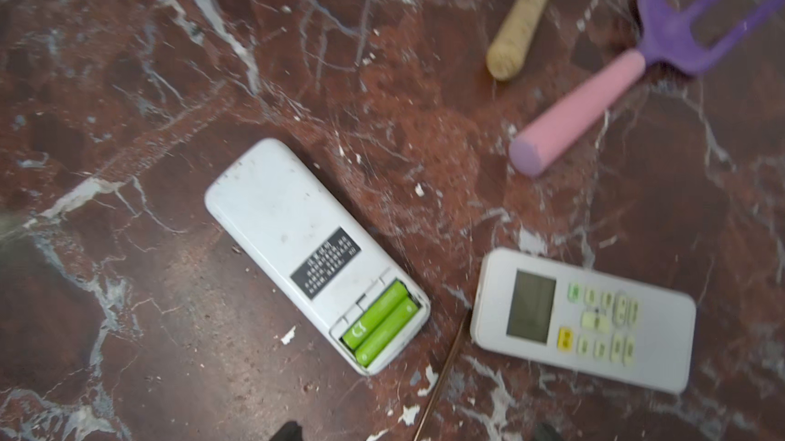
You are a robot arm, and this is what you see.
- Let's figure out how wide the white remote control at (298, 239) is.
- 5.3 cm
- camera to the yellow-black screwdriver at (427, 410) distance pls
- 17.8 cm
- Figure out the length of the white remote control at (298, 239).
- 13.3 cm
